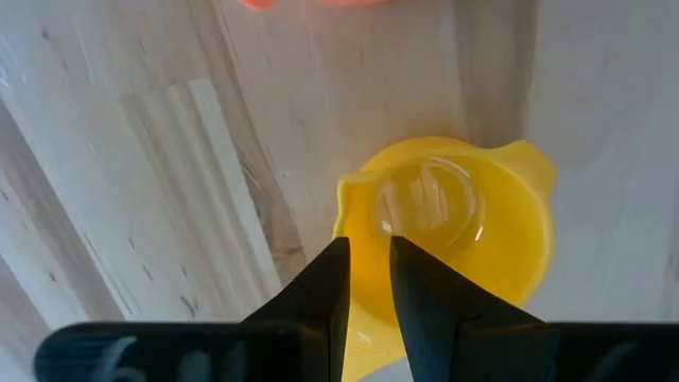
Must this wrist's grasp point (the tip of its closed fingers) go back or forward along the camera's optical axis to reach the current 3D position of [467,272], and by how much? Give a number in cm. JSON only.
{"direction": "forward", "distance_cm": 2.7}

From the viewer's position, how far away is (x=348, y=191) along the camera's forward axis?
4.31 inches

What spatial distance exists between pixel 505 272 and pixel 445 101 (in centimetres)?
6.8

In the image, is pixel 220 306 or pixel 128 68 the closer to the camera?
pixel 128 68

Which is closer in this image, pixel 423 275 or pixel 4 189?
pixel 423 275

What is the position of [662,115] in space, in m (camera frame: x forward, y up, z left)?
(0.132, 0.031, -0.125)

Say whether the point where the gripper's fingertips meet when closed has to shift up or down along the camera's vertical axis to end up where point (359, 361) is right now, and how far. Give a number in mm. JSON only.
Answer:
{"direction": "down", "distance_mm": 43}

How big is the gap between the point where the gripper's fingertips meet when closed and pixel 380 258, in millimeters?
22

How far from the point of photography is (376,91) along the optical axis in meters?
0.134

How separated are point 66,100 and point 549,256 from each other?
0.193m

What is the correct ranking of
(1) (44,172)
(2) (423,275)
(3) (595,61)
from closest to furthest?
(2) (423,275)
(3) (595,61)
(1) (44,172)

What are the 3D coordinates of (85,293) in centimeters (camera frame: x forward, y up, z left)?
(17.5, -5.1, 13.2)

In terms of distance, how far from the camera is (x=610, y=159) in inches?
5.49

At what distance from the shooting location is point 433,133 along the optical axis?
13.8 centimetres

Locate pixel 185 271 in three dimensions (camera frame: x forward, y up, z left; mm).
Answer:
(167, -38, 77)

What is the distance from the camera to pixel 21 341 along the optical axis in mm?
188

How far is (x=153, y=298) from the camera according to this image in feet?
0.572

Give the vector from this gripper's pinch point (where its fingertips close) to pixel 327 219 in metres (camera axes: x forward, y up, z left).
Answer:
(0.045, 0.008, 0.017)

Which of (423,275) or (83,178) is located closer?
(423,275)

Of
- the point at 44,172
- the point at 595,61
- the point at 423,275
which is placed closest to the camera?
the point at 423,275

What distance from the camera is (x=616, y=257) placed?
15.6cm

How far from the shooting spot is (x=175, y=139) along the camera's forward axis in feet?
0.471

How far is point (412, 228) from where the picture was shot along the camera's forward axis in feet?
0.474

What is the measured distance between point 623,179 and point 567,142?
31mm

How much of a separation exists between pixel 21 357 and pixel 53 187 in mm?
115

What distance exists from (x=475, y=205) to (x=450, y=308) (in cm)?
8.2

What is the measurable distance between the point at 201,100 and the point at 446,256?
119 millimetres
